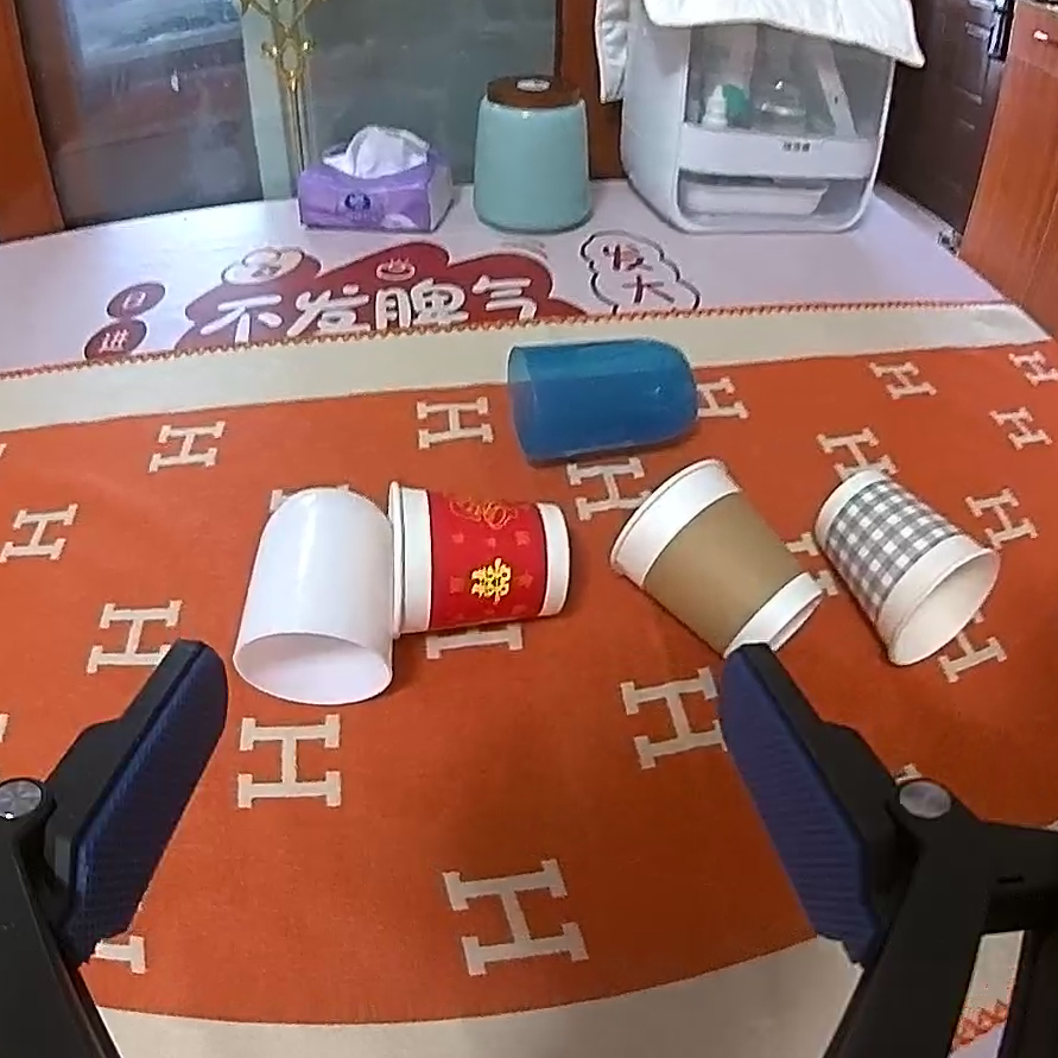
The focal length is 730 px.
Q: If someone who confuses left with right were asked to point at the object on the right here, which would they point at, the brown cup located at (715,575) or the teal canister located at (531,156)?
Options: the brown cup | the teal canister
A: the teal canister
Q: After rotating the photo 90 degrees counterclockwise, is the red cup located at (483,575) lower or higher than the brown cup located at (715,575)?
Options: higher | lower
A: lower
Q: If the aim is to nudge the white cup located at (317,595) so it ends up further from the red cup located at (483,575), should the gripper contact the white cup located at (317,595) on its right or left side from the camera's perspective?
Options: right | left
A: right
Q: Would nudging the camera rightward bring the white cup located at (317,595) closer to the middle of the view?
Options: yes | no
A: no
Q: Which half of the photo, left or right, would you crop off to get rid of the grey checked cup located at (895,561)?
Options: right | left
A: right
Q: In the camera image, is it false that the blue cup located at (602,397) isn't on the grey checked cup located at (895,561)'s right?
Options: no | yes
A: no
